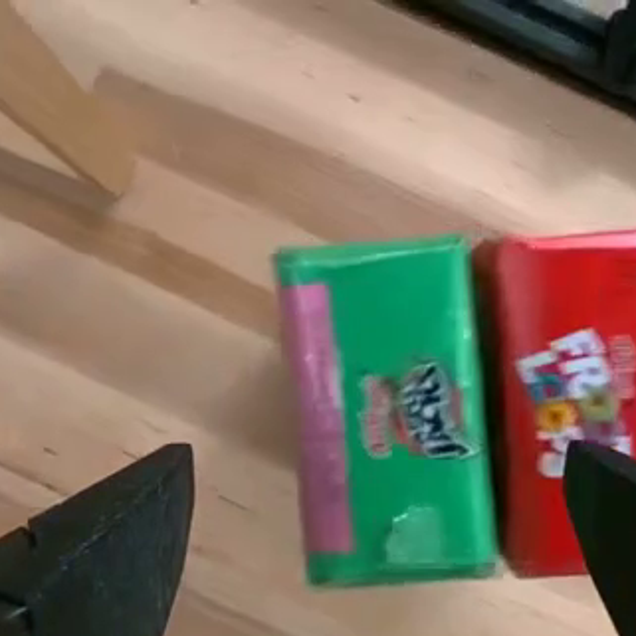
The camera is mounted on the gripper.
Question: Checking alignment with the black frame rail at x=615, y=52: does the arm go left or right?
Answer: Easy: right.

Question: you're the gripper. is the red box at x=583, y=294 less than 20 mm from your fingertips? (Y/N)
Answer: N

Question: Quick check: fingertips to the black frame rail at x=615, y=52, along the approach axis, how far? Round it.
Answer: 16 cm from the fingertips.

